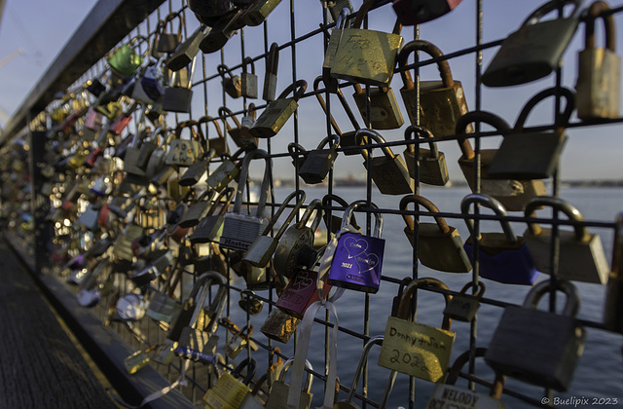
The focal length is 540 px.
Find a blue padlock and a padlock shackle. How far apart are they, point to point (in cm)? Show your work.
Blue padlock: at (358, 255), depth ≈ 37.8 cm
Padlock shackle: at (245, 176), depth ≈ 51.6 cm
Difference across the image ≈ 11.5 cm
Depth difference = 51.6 - 37.8 = 13.8 cm
Total distance = √(difference across the image² + depth difference²) = √(11.5² + 13.8²) = 18.0 cm
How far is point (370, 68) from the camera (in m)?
0.367
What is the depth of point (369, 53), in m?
0.370
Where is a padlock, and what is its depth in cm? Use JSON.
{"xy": [539, 340], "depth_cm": 28.5}
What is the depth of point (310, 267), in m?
0.432
